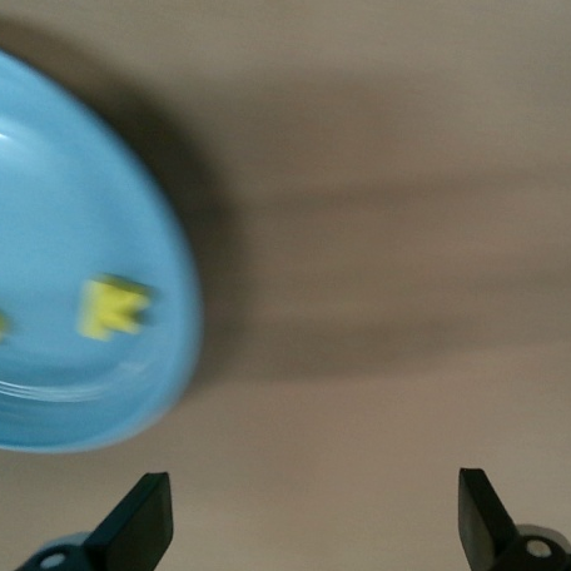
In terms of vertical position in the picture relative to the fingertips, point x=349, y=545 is further down.
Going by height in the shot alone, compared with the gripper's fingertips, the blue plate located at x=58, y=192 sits higher.
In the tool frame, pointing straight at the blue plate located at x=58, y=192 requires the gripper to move up.
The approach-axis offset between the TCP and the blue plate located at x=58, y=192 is 0.05 m.
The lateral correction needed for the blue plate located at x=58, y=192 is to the left.
